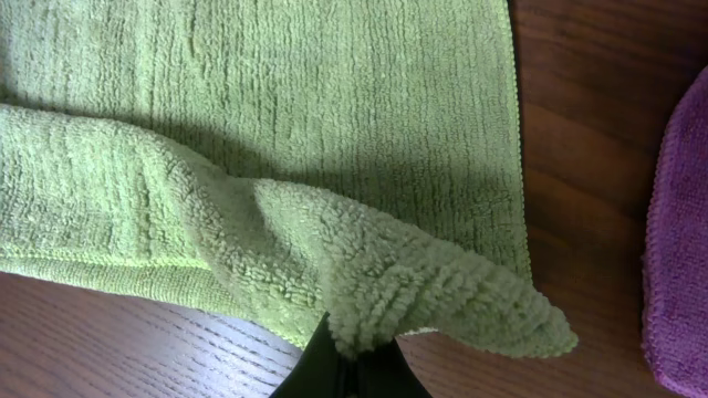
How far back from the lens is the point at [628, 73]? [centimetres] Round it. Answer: 14
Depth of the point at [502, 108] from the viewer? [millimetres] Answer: 146
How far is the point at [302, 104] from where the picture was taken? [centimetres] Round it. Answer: 16
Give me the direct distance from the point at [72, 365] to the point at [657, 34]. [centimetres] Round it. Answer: 29
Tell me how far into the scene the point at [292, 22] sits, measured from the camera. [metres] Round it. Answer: 0.16
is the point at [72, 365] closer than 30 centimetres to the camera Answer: yes
